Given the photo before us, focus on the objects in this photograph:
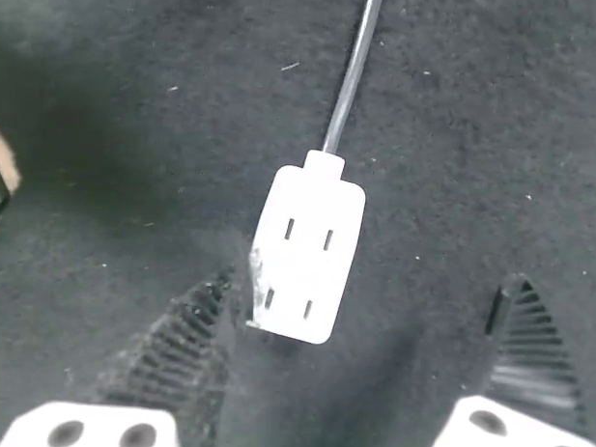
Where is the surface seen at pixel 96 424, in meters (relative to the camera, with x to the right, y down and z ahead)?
(-0.034, 0.033, 0.073)

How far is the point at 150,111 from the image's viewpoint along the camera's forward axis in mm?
136

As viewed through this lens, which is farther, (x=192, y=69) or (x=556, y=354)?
(x=192, y=69)

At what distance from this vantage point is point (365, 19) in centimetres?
13.9

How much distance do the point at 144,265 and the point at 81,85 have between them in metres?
0.06

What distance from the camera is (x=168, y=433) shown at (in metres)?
0.07

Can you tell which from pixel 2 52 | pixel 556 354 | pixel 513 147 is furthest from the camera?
pixel 513 147

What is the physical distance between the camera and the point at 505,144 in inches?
5.87

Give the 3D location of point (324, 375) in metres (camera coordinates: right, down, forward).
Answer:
(0.009, 0.052, 0.152)

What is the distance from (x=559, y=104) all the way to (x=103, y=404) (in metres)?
0.16

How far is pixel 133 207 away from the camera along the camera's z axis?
0.455ft

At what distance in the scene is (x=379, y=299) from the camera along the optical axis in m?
0.15

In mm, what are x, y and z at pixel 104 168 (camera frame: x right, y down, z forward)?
(-60, -17, 136)

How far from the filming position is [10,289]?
0.14 metres

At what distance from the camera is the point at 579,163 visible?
15.3 cm

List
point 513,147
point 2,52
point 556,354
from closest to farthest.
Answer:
point 556,354 < point 2,52 < point 513,147

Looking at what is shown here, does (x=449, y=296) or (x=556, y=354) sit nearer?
(x=556, y=354)

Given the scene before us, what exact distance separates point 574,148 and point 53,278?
17.8 centimetres

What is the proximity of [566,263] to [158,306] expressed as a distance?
141 millimetres

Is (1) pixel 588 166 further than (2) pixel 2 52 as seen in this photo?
Yes

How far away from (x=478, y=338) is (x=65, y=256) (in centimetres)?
14.1

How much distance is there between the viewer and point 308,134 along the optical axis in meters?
0.14

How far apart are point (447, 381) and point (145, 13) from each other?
0.16 meters
